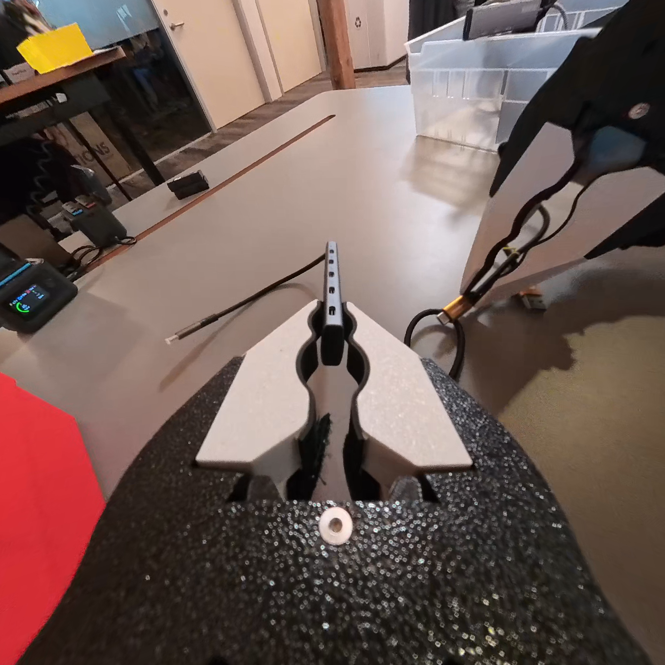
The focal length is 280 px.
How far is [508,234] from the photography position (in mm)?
168

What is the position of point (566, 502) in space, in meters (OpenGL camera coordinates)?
(0.109, -0.080, -0.131)

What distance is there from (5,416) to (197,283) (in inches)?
7.37

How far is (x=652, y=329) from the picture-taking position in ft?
0.560

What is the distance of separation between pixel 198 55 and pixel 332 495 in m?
4.576

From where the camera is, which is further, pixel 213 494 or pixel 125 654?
pixel 213 494

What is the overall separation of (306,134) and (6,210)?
1641mm

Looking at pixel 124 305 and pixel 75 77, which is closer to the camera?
pixel 124 305

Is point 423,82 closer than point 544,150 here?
No

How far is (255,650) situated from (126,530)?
3.2 cm

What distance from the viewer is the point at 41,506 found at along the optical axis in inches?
5.17

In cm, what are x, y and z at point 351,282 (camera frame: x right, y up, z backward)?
(1.7, 4.6, -25.7)

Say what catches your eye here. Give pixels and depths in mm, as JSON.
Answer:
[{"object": "grey USB hub", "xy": [331, 280], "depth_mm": 145}, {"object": "small black box", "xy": [187, 184], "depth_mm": 466}, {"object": "grey table", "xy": [360, 162], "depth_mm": 410}, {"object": "plug", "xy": [451, 313], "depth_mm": 195}, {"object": "screen", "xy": [32, 298], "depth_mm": 311}]

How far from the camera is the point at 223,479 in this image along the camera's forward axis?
0.060 metres

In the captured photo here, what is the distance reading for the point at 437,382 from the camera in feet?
0.281

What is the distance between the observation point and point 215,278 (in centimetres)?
30.8

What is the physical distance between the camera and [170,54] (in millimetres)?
2973

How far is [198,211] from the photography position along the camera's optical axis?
427 millimetres
